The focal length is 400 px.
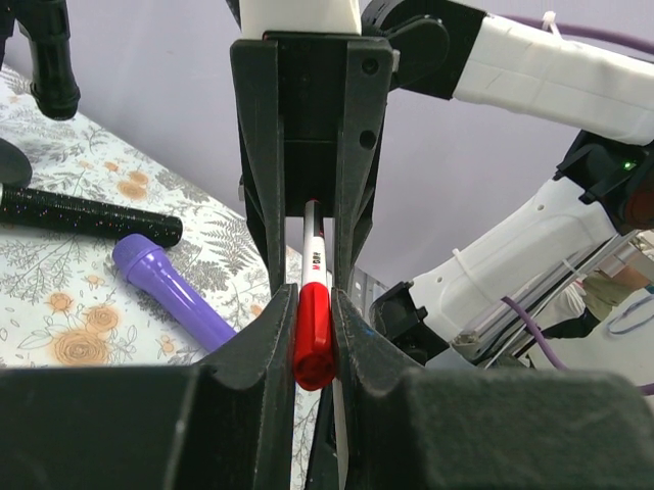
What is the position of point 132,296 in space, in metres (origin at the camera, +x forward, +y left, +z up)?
(0.422, 0.197, -0.051)

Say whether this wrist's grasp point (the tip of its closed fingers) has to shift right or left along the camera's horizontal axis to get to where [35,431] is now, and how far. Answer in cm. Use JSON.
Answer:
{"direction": "left", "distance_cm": 2.1}

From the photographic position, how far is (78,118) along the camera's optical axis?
2.044ft

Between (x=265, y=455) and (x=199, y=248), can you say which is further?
(x=199, y=248)

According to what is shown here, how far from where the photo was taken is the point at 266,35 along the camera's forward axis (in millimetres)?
183

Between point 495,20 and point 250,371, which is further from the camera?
point 495,20

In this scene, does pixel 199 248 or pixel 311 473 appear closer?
pixel 311 473

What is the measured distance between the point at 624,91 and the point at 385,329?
0.296 meters

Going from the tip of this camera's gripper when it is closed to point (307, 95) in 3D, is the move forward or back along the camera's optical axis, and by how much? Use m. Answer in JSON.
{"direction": "forward", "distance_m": 0.048}

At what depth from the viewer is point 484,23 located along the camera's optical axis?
0.254m

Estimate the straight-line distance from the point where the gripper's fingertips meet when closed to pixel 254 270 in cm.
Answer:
44.5

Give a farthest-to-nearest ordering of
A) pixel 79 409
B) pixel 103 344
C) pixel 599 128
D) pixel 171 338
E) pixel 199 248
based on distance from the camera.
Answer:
pixel 199 248
pixel 171 338
pixel 103 344
pixel 599 128
pixel 79 409

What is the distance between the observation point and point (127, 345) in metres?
0.374

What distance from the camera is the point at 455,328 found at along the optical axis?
42.1cm

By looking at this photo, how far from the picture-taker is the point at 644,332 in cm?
221.8

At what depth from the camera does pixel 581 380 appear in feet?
0.108

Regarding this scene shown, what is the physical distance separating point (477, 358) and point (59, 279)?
2.252 ft

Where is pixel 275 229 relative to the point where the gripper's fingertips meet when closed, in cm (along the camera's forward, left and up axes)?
(3.5, 1.9, 2.7)

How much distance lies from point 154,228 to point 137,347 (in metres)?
0.153

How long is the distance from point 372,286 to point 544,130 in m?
0.381

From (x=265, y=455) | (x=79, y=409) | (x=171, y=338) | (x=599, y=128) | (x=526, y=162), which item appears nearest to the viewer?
(x=79, y=409)

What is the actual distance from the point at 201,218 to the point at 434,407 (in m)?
0.608

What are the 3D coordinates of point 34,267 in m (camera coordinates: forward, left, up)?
(0.380, 0.273, -0.018)

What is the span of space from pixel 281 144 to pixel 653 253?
0.737 m

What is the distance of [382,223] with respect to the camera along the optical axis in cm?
71.4

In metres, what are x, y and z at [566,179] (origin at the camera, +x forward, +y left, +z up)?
(0.374, -0.234, 0.066)

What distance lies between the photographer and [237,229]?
2.109 feet
